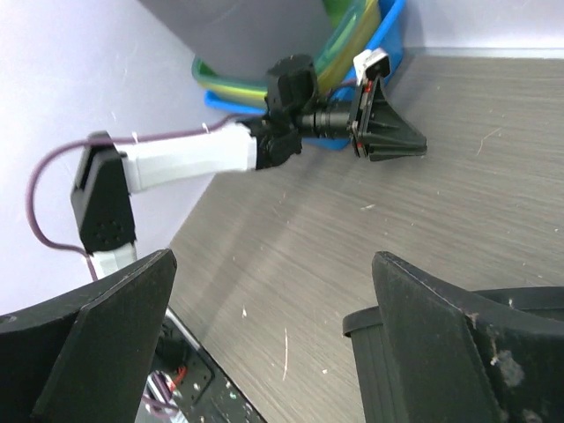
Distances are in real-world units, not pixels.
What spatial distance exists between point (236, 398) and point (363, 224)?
0.356m

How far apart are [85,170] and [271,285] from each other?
13.98 inches

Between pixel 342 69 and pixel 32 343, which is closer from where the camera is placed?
pixel 32 343

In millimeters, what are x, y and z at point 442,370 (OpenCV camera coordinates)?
(42, 39, 87)

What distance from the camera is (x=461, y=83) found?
1.955 ft

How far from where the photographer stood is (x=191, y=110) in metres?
0.839

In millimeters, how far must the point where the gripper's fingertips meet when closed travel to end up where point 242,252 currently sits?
563

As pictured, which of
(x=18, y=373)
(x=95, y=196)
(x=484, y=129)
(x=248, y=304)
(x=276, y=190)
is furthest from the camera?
(x=276, y=190)

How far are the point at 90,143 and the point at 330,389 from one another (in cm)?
46.0

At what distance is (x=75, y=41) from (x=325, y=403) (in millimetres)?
760

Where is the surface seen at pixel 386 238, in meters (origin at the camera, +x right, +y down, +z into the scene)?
(0.172, 0.036, 0.547)

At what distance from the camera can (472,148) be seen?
1.748 ft

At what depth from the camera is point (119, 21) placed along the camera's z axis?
677mm

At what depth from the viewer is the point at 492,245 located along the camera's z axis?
45.9 cm

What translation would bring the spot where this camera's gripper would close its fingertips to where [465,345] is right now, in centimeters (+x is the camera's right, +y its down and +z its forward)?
(4.4, 1.1, -7.4)

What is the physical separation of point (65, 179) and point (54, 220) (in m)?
0.094

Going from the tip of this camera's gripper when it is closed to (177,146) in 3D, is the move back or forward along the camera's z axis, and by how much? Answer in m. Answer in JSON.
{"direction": "forward", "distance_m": 0.295}

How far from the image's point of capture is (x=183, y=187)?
2.911 ft

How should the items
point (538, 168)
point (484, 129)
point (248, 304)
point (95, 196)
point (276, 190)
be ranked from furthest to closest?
point (276, 190) → point (248, 304) → point (484, 129) → point (538, 168) → point (95, 196)

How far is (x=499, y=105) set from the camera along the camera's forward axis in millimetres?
540

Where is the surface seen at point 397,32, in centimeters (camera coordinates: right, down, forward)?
(21.8, -33.4, 62.5)

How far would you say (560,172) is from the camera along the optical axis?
45.2cm

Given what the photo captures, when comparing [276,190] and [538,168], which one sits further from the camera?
[276,190]

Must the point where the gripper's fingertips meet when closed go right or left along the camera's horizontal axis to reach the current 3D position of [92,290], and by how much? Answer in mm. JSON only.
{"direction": "left", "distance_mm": 50}

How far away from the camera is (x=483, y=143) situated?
1.727 ft

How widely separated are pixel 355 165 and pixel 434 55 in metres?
0.262
